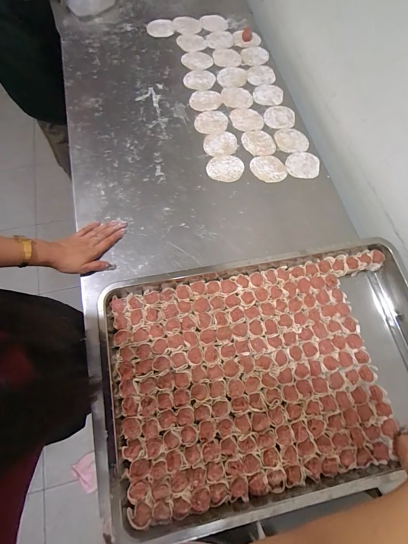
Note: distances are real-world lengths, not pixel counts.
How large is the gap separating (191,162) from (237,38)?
1.592 feet

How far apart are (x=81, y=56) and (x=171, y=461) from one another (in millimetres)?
1029

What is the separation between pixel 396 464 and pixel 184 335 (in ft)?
1.270

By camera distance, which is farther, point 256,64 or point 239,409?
point 256,64

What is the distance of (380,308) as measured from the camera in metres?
0.577

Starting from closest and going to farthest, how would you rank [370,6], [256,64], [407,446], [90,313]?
[407,446], [90,313], [370,6], [256,64]

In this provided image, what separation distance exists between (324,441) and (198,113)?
77.1 cm

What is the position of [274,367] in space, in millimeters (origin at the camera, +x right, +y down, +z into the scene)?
(123, 167, 491)

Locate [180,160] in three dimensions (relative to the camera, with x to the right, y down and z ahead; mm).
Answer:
(-58, -271, 673)

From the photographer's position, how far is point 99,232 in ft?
1.913

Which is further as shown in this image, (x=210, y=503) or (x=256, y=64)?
(x=256, y=64)

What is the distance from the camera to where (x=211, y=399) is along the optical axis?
1.550ft

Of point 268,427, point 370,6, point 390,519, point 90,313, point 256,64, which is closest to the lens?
point 390,519

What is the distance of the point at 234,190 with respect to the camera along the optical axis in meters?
0.651

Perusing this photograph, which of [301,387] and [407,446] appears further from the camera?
[301,387]

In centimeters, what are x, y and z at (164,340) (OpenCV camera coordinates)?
(-6.9, 12.1, 49.8)

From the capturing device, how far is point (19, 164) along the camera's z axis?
68.42 inches

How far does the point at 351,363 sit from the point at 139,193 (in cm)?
55.3

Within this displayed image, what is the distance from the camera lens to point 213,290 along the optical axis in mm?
533

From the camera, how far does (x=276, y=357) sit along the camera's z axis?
1.629ft

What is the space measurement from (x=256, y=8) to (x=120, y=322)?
110.4 centimetres

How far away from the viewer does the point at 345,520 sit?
0.935 ft

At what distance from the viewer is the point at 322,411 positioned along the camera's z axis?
1.539 ft
